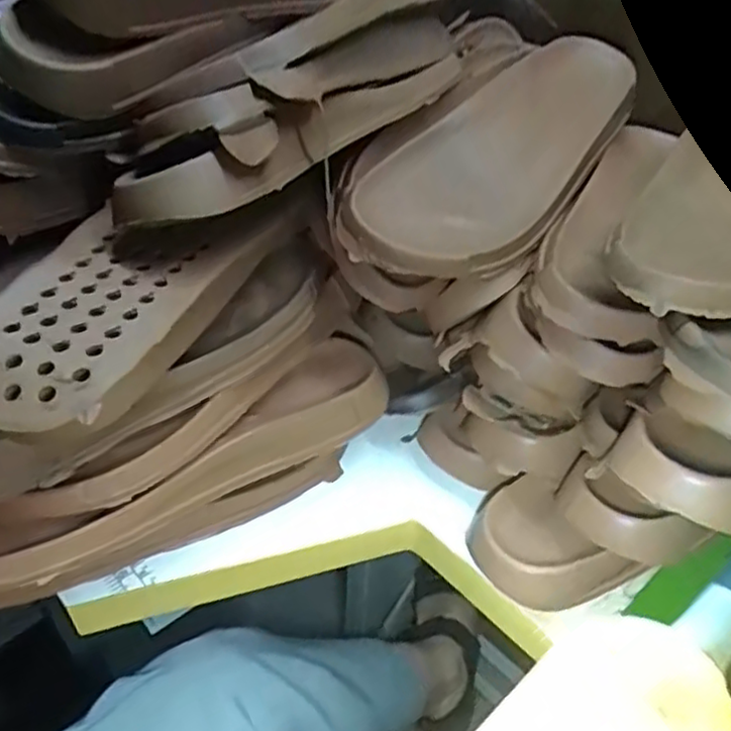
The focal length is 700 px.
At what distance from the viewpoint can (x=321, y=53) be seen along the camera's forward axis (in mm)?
428

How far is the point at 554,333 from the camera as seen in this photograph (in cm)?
40.0

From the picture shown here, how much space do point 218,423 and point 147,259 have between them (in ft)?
0.339

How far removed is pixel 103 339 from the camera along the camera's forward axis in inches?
13.15

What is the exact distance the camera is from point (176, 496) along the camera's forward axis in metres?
0.403

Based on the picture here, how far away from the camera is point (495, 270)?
17.58 inches

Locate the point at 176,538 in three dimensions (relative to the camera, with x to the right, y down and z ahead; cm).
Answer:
(-12.2, 11.1, 45.1)

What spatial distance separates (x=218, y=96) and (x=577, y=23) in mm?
396

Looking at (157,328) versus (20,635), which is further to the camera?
(20,635)

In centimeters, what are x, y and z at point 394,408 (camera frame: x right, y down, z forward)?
(2.0, 3.0, 49.5)

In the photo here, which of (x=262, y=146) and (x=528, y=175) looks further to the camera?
(x=528, y=175)

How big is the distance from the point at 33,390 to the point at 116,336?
45mm

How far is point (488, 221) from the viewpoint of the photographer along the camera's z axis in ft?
1.467

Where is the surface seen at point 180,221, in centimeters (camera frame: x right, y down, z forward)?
(-10.0, -7.7, 37.8)

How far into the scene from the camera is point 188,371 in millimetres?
407

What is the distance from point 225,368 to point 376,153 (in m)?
0.178

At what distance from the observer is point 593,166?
0.500 m

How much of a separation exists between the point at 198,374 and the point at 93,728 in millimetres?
266

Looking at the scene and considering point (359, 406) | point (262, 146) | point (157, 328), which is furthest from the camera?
point (359, 406)

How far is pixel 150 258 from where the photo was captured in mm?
385

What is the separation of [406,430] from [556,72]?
0.284 metres

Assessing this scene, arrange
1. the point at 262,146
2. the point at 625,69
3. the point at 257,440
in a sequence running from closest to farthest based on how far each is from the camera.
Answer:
1. the point at 262,146
2. the point at 257,440
3. the point at 625,69

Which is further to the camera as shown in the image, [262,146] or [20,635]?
[20,635]
